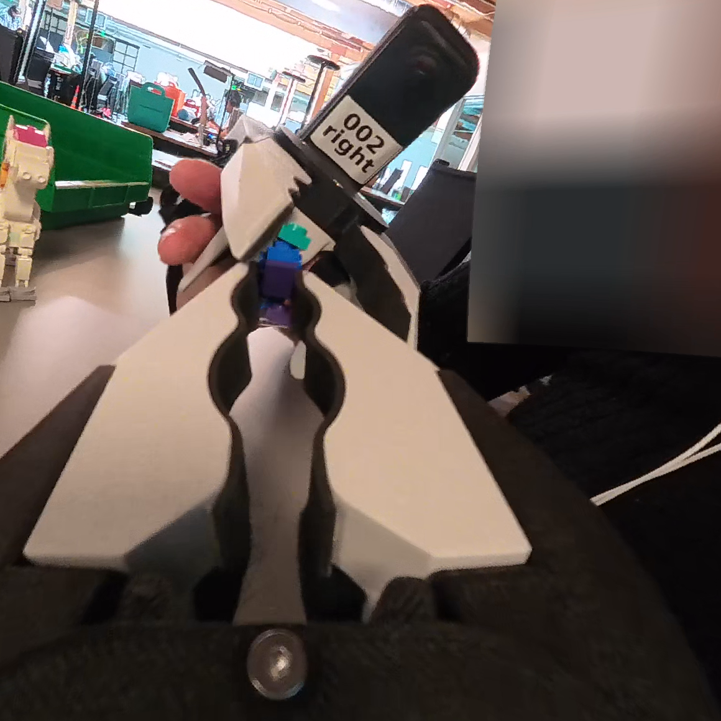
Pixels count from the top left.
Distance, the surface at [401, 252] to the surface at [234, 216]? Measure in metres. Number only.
0.992
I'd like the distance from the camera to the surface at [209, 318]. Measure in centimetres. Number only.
10.4
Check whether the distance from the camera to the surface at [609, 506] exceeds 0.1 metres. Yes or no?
Yes
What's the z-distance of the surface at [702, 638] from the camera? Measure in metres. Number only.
0.200
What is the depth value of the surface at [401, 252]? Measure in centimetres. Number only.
109.5
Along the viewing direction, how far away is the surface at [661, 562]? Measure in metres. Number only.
0.218
